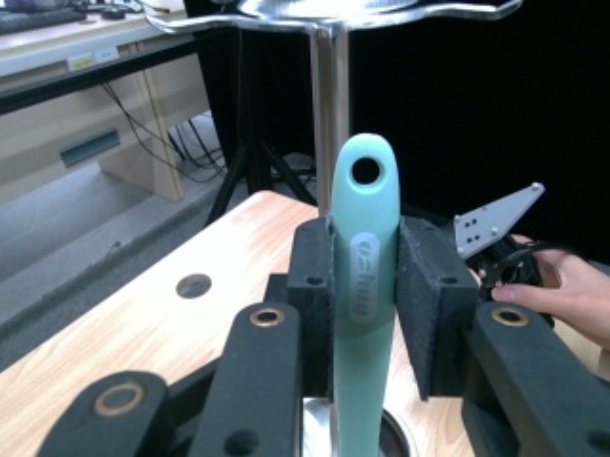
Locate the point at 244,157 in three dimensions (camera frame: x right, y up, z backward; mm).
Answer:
(-233, 279, -1630)

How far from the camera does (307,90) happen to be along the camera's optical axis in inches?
67.22

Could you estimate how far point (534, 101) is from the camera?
120.7 cm

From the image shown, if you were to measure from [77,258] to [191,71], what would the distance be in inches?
33.94

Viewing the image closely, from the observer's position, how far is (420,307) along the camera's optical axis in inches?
3.27

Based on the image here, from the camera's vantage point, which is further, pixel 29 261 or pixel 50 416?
pixel 29 261

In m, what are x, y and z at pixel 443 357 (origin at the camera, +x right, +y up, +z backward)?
(0.026, -0.025, -0.078)

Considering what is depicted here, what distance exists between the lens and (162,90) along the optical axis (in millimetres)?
1640

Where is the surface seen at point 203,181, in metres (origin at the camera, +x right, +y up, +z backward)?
(-0.478, 0.219, -1.967)

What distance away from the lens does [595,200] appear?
1.256 metres

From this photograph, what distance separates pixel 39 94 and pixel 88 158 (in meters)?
0.558

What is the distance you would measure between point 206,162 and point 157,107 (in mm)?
494

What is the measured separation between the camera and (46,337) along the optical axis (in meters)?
1.275

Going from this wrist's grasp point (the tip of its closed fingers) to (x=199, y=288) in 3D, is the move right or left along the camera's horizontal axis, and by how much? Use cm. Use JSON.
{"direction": "left", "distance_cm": 16.3}

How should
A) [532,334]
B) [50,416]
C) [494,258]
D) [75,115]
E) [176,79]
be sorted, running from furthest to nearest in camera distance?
[176,79]
[75,115]
[50,416]
[494,258]
[532,334]

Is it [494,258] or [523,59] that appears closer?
[494,258]

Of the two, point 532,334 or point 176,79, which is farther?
point 176,79

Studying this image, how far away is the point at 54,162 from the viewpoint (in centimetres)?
141.3

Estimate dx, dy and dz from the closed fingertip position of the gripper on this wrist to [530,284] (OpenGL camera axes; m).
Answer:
(0.192, -0.044, -0.256)

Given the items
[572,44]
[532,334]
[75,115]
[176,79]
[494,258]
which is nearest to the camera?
[532,334]

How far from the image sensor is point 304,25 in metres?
0.131

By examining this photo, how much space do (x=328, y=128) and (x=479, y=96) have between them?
4.227ft

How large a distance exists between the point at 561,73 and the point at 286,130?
111.6 cm

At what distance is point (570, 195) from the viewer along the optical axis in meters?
1.290

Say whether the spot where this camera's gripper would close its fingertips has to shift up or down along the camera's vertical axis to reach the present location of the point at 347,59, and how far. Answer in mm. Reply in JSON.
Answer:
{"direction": "up", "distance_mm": 78}

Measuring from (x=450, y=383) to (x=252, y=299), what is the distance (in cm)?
50.0

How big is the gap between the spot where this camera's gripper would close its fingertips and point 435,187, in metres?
1.548
